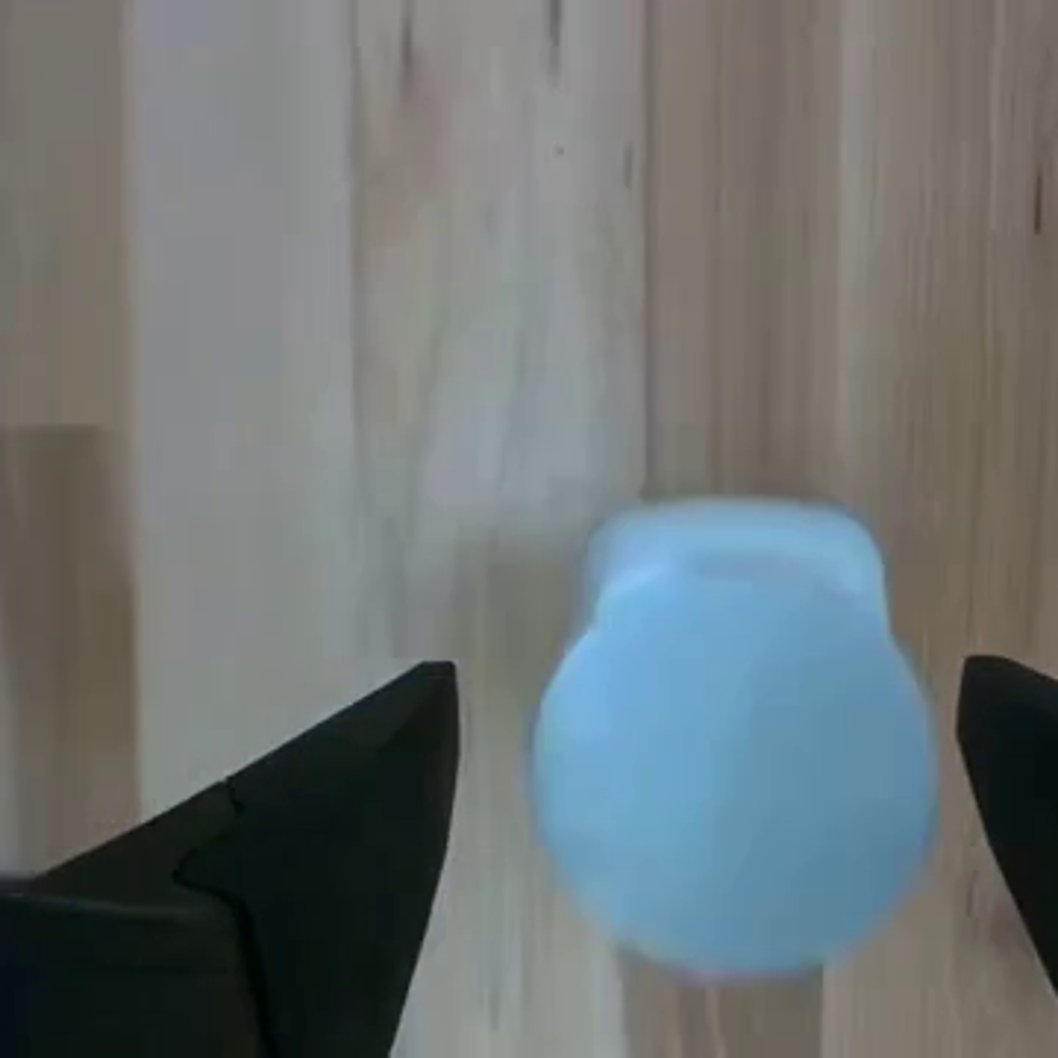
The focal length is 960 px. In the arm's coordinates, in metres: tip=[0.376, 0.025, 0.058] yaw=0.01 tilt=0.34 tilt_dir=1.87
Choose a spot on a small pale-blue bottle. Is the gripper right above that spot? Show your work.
Small pale-blue bottle: pixel (730, 777)
Going straight down, the gripper lands at: (708, 706)
Offset right in the picture: about 0.002 m
Offset up in the picture: about -0.002 m
Picture right, in the arm's axes = (cos(yaw), sin(yaw)) = (cos(0.01), sin(0.01)) = (1.000, 0.010)
Picture up, in the arm's axes = (-sin(yaw), cos(yaw)) = (-0.010, 1.000)
Move = offset right * picture right + offset up * picture up = 0.002 * (1.000, 0.010) + (-0.002) * (-0.010, 1.000) = (0.002, -0.002) m
New position = tip + move = (0.376, 0.025) + (0.002, -0.002) = (0.378, 0.023) m
Length of the move = sqrt(0.002^2 + (-0.002)^2) = 0.003 m
Lined up (within 0.02 m)? 0.003 < 0.02, so yes
